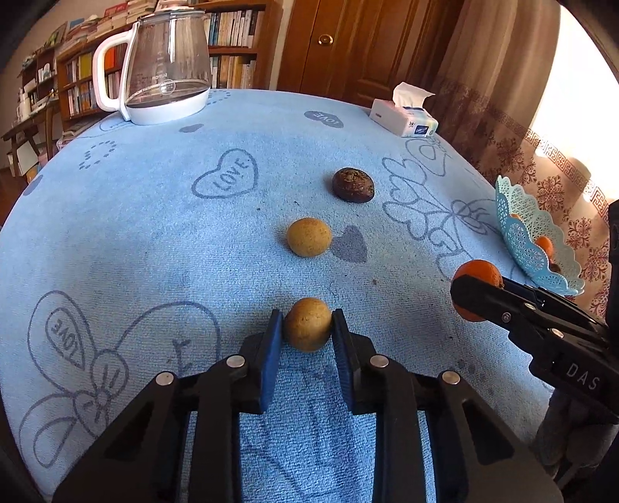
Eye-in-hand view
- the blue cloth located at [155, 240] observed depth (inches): 5.6
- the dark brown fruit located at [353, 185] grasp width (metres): 0.039
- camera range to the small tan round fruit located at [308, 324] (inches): 4.3
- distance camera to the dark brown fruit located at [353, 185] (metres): 0.201
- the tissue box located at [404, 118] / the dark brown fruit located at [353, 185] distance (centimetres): 27.7
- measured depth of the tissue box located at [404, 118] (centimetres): 35.5
